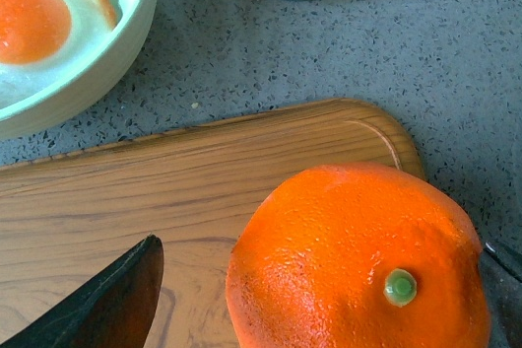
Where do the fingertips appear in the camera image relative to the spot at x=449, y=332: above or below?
above
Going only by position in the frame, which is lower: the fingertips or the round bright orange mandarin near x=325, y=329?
the round bright orange mandarin near x=325, y=329
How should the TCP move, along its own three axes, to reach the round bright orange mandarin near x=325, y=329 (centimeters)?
right by 0.1 centimetres, down by 0.6 centimetres, back by 1.9 centimetres
